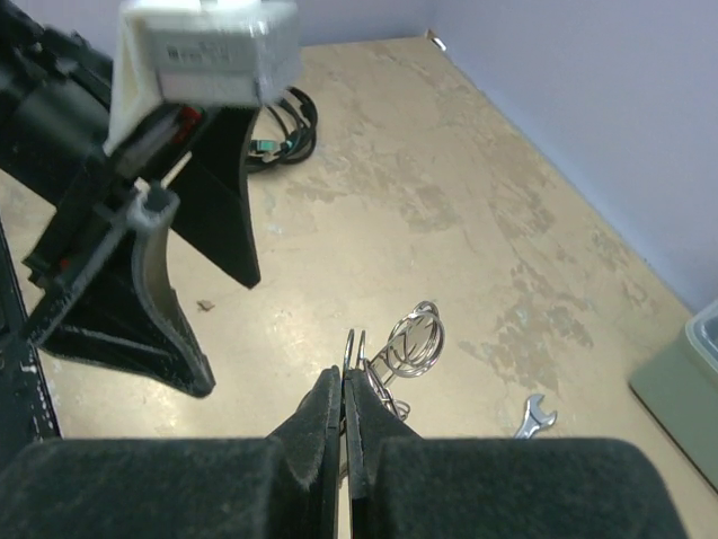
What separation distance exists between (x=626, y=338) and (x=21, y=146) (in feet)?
2.011

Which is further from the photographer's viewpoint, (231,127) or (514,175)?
(514,175)

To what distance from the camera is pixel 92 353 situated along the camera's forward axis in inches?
8.42

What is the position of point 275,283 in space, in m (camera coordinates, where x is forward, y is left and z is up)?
(0.503, 0.086, -0.015)

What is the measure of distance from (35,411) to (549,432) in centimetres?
45.9

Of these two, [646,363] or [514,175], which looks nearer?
[646,363]

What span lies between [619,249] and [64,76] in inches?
26.87

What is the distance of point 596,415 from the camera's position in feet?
1.669

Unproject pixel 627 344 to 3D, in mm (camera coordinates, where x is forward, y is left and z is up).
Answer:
(579, -317, -89)

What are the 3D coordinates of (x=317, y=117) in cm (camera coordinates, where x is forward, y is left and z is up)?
(67.7, 5.8, 20.9)

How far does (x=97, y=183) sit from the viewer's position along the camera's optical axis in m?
0.176

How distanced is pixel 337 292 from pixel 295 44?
0.361m

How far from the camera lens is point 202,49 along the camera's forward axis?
14.8 centimetres

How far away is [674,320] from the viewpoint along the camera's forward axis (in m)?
0.622

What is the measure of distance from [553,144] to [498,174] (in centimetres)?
13.3

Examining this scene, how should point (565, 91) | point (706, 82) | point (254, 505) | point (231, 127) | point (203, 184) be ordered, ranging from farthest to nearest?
point (565, 91) → point (706, 82) → point (203, 184) → point (231, 127) → point (254, 505)

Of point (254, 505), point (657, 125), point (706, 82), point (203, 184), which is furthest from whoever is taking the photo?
point (657, 125)

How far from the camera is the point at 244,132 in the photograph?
0.234m

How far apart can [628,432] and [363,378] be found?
499mm

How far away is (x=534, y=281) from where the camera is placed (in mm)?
600

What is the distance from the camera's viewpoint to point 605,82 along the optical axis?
0.680 meters

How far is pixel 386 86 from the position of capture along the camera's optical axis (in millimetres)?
766
